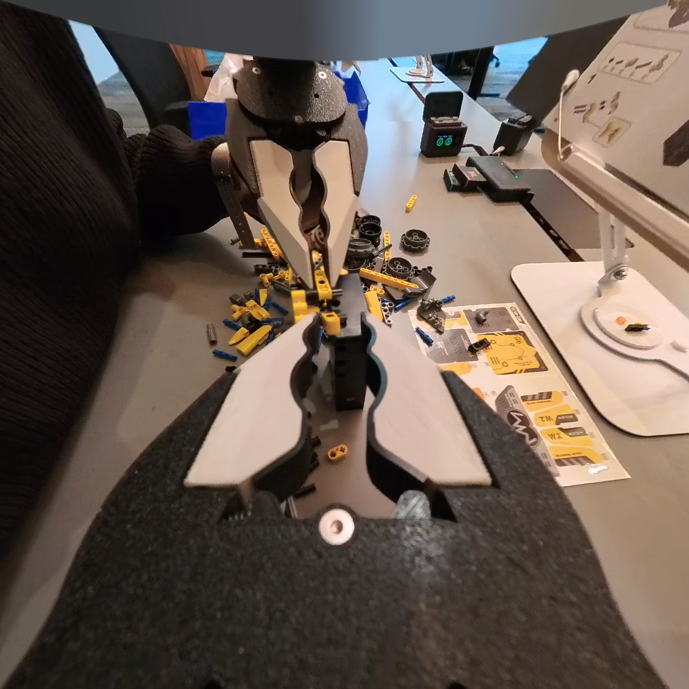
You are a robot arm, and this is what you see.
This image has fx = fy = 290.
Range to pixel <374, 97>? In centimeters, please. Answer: 89.2 centimeters.
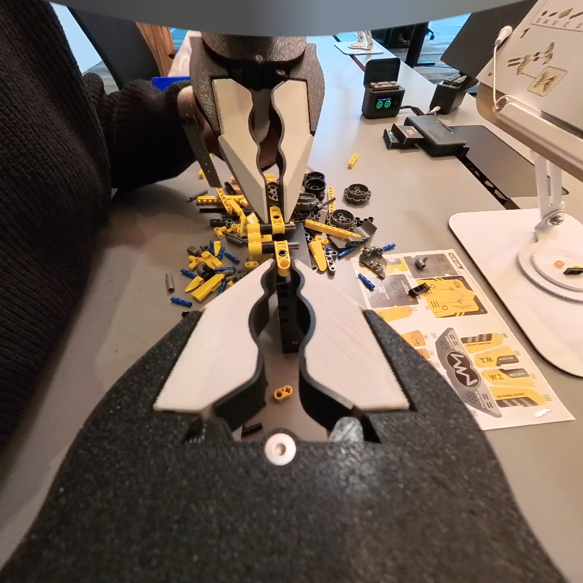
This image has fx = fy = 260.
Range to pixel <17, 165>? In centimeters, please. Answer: 18.4 centimeters.
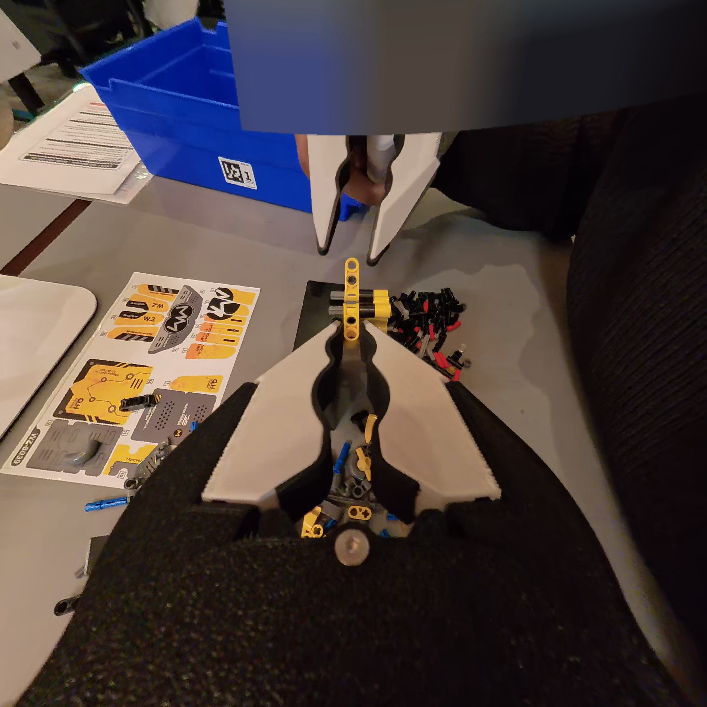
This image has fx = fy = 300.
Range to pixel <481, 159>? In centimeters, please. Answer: 30.5 centimeters.
